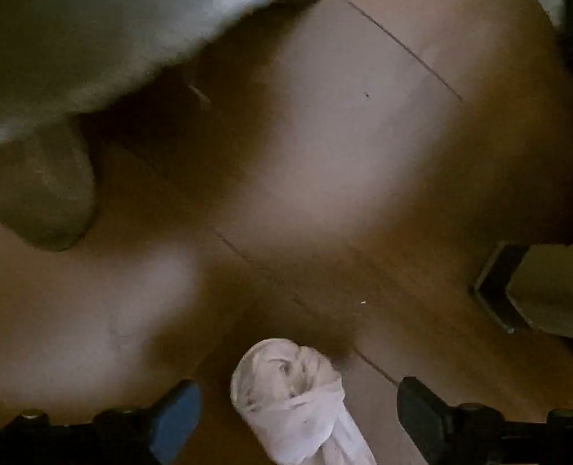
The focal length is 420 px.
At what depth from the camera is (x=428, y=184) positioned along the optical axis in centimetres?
19.3

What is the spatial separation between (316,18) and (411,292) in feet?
0.47

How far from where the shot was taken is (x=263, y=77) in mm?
186

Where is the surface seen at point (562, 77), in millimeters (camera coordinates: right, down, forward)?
(175, -107, 217)

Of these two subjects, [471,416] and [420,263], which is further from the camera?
[420,263]

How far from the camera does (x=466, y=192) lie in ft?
0.64

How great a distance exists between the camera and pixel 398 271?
185mm

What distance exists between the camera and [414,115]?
195mm

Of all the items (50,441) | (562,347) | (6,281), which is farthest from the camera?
(562,347)

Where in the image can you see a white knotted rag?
[298,412]

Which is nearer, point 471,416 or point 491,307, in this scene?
point 471,416

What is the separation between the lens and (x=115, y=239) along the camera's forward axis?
16.9 cm

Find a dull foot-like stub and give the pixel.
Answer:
(45,193)

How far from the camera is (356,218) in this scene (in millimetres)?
185

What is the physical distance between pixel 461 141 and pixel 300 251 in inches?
3.99

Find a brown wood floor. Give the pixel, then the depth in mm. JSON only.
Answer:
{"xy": [360, 182], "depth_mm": 187}

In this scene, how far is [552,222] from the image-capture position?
0.668ft

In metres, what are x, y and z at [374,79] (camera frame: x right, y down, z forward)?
(0.042, -0.076, 0.194)

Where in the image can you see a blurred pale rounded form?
[39, 8]

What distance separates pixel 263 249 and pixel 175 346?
5.5cm

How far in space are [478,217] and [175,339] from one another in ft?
0.51
